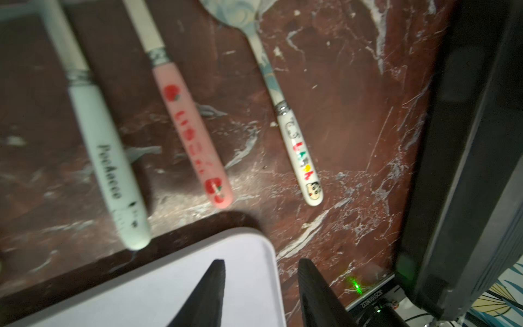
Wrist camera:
> Along the approach vector, what's the offset from the TCP to the pink strawberry-printed handle @ [193, 133]? Use cm. Roughly is fine. Answer in JSON.
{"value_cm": 3}
> Sideways and up-down adjustment to point the claw at the spoon @ [235, 12]? Use cm. Roughly is fine. Answer in JSON. Count right and up as positive.
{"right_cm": -1, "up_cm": 11}
> Tell me the sideways distance I'd have to cover to line up with the pink strawberry-printed handle @ [193, 133]. Use cm. Roughly is fine. Answer in JSON. Positive means right.
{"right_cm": -3}
> Check the wrist cam and decide if the hand goes up or down to aim at the pink strawberry-printed handle @ [193, 133]. Answer in JSON.
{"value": "up"}
